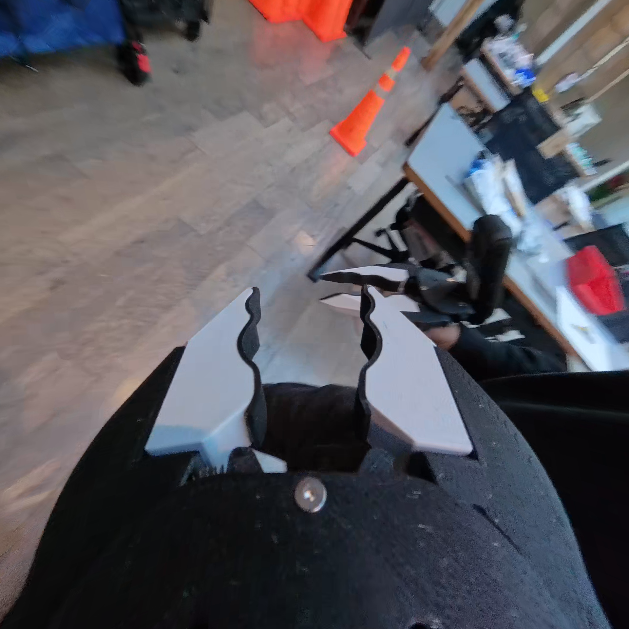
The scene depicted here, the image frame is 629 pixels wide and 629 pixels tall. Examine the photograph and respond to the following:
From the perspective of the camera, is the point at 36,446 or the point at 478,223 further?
the point at 36,446

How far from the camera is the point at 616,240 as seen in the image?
2.24 m

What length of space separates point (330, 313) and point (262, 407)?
1.52m

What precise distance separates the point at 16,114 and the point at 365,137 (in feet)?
8.00

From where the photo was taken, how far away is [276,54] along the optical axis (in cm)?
229.9

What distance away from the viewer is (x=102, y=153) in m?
1.24

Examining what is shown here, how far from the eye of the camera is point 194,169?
1464 millimetres

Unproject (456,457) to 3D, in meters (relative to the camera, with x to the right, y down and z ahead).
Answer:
(0.033, 0.033, 0.061)

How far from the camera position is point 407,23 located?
4406 millimetres

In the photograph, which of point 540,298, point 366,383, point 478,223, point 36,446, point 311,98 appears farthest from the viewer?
point 311,98

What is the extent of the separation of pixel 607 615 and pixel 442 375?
6.80 inches

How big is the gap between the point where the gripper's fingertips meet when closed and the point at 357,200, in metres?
2.21

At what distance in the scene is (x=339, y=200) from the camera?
202.2cm

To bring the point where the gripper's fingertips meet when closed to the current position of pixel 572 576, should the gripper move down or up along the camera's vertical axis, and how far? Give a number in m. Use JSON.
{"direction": "down", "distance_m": 0.058}

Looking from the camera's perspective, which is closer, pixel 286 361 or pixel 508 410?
pixel 508 410

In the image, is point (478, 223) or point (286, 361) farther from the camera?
point (286, 361)

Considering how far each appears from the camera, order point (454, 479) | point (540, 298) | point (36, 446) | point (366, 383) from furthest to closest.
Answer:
point (540, 298) → point (36, 446) → point (366, 383) → point (454, 479)

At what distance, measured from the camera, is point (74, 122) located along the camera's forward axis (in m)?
1.23

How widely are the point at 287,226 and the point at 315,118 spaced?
128.6 centimetres

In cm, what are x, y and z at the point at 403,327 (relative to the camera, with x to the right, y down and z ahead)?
(3.4, 0.5, 10.2)

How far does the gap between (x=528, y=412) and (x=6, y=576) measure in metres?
1.28

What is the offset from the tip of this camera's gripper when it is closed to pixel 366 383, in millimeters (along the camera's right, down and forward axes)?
(15, 35, -74)

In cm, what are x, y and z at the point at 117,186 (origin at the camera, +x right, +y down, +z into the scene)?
(-91.1, -59.3, 122.3)

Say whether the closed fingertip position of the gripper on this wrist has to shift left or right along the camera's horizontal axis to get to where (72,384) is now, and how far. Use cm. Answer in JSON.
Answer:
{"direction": "left", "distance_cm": 83.6}

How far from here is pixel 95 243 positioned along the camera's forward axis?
1094mm

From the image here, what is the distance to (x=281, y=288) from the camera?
1.48 metres

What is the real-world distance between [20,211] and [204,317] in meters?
0.77
